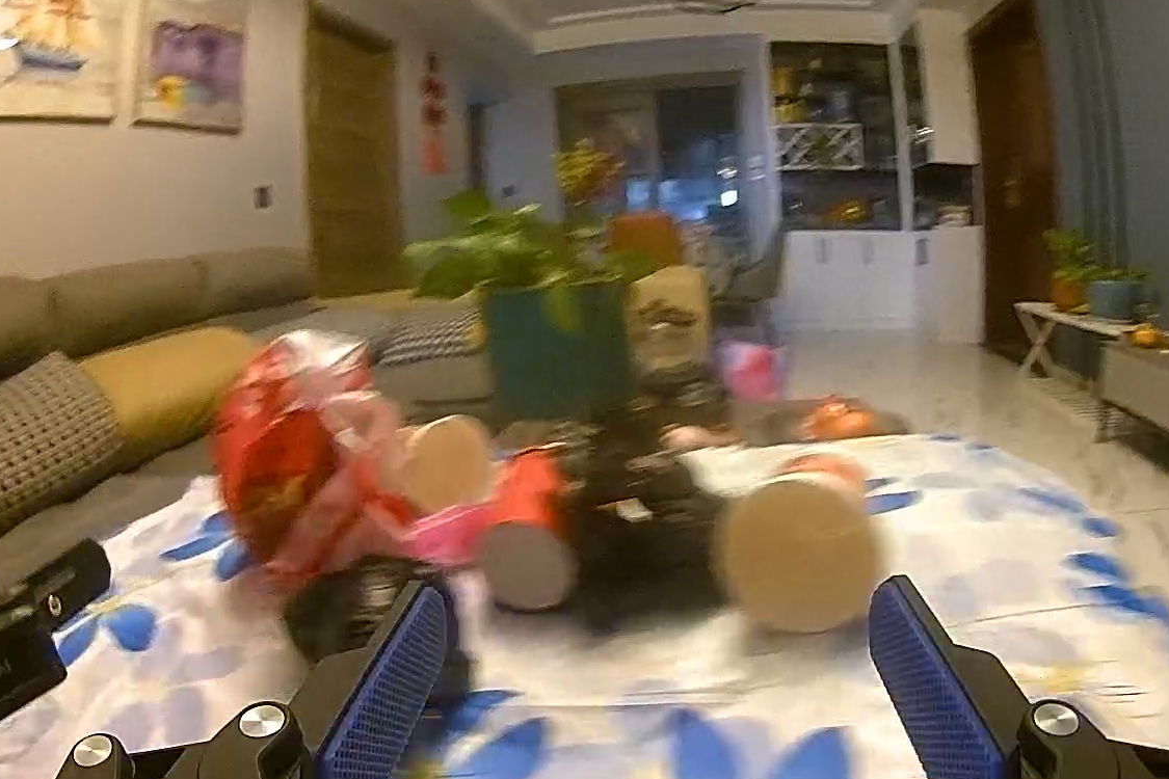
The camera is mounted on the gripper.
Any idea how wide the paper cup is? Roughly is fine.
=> approx. 0.07 m
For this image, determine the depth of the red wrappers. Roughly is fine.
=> approx. 0.25 m
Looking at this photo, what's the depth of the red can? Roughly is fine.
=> approx. 0.29 m
